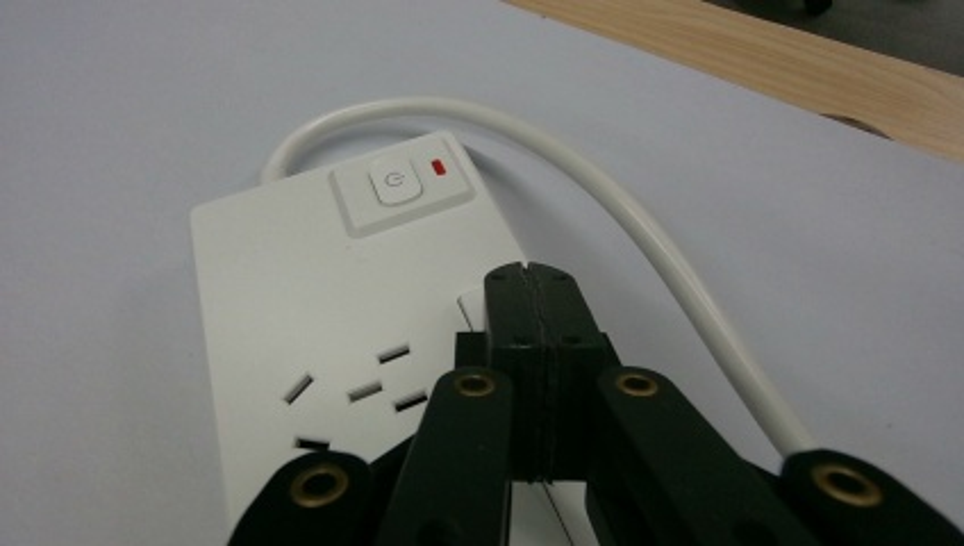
Grasp planning: width of the switch near x=392, y=176? Report lengths in cm. Answer in JSON.
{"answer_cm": 1.3}
Tell me the distance between the white plastic power strip near x=346, y=255 and the switch near x=392, y=176. Report lengths in cm. Answer in JSON.
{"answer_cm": 2.9}
What's the range from the camera to the switch near x=392, y=176? Report lengths in cm. Answer in JSON.
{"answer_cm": 14.8}
